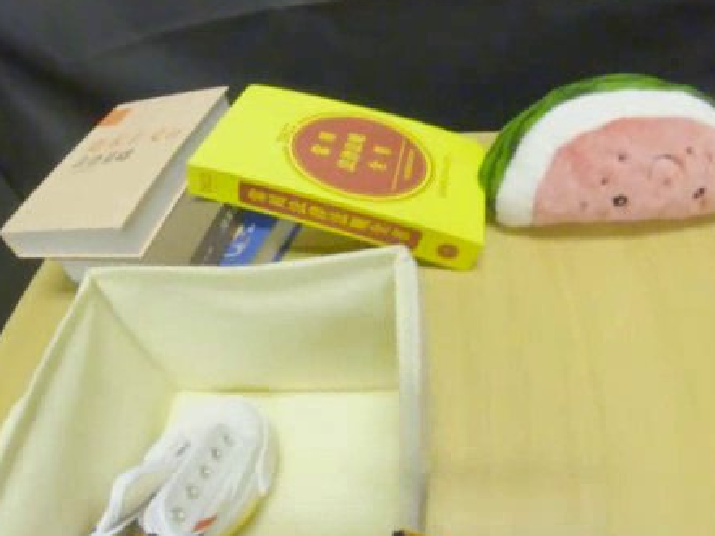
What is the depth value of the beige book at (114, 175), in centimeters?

roughly 46.6 cm

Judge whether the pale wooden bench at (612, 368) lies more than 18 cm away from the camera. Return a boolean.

true

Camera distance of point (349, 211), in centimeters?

roughly 44.2 cm

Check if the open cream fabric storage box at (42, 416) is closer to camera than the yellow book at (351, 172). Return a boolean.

true

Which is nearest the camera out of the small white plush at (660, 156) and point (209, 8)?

the small white plush at (660, 156)

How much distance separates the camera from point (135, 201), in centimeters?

roughly 42.2 cm

